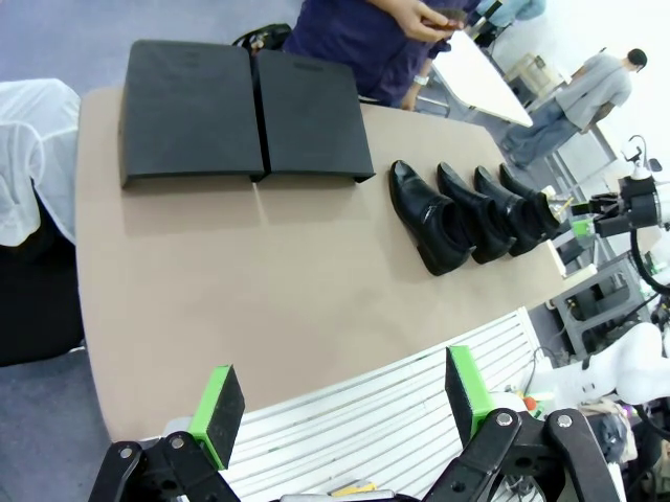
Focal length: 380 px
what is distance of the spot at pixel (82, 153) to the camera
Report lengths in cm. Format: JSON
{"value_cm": 49.6}
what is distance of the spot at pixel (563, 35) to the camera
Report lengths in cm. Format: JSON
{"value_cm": 303.2}
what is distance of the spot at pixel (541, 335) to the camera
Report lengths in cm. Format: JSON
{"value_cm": 234.7}
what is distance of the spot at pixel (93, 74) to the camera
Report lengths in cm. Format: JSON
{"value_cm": 153.8}
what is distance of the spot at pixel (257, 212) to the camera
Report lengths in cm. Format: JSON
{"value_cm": 61.8}
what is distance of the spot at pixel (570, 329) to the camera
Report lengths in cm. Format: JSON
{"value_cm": 236.7}
